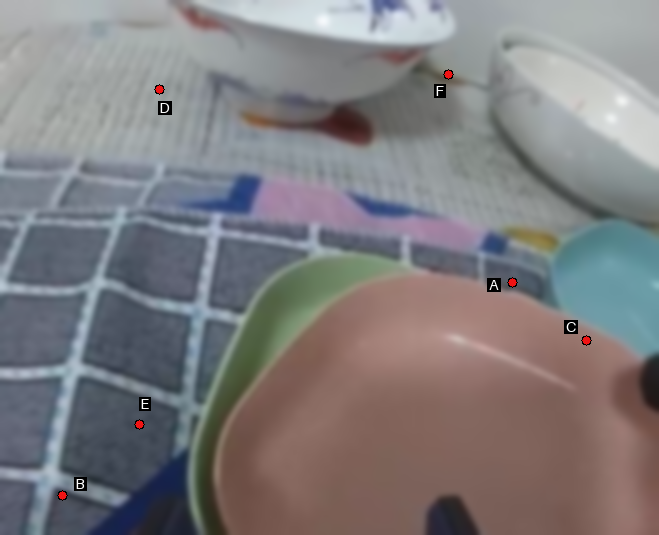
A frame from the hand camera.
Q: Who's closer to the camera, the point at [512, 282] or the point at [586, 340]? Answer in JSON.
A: {"estimate": "point at [586, 340]"}
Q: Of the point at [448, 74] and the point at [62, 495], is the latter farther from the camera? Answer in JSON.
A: {"estimate": false}
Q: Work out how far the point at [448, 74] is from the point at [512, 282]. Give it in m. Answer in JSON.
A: {"estimate_m": 0.256}
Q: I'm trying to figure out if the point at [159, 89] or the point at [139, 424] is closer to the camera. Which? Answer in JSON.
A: {"estimate": "point at [139, 424]"}
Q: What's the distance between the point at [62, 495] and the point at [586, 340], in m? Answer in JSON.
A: {"estimate_m": 0.169}
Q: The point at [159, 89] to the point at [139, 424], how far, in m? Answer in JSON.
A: {"estimate_m": 0.233}
